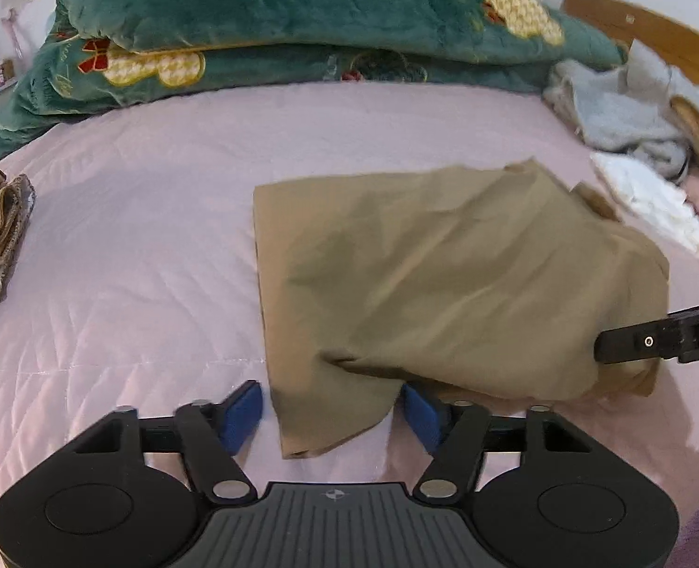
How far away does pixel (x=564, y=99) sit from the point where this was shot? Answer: 580 mm
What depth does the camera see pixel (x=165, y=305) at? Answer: 201 mm
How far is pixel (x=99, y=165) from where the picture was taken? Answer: 361 mm
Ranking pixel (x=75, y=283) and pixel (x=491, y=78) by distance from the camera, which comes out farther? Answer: Pixel (x=491, y=78)
